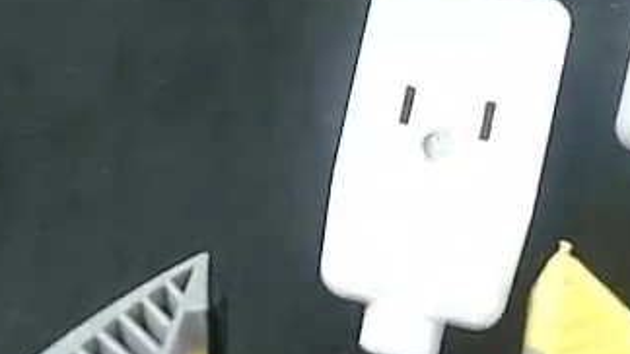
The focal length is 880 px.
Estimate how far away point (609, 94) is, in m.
0.143
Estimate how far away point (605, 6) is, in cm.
14.5
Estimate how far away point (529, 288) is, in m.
0.143
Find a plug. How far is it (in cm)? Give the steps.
Pixel: (446, 133)
Edge pixels: (337, 152), (535, 192)
Apparent span = √((535 - 337)² + (192 - 152)²) = 202 px
Real span ≈ 2.9 cm
Depth = focal length × real span / apparent span = 880 × 2.9 / 202 = 12.6 cm
